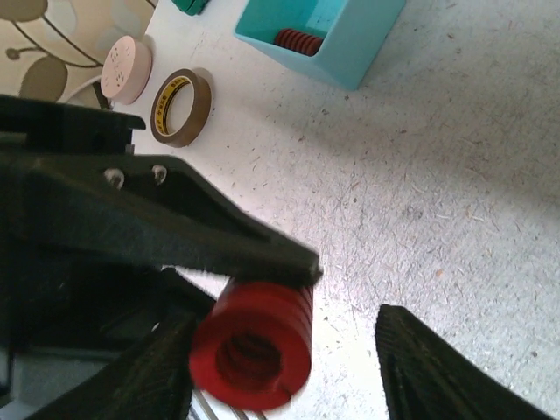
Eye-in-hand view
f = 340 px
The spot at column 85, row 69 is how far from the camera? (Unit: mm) Approximately 592 mm
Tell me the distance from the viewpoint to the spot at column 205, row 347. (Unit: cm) Approximately 8.3 cm
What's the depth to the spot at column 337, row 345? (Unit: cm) Approximately 27.3 cm
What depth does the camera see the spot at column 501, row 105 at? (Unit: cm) Approximately 23.0 cm
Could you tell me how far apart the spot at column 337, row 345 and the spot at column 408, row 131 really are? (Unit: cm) Approximately 17.9 cm
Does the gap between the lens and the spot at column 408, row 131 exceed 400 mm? No
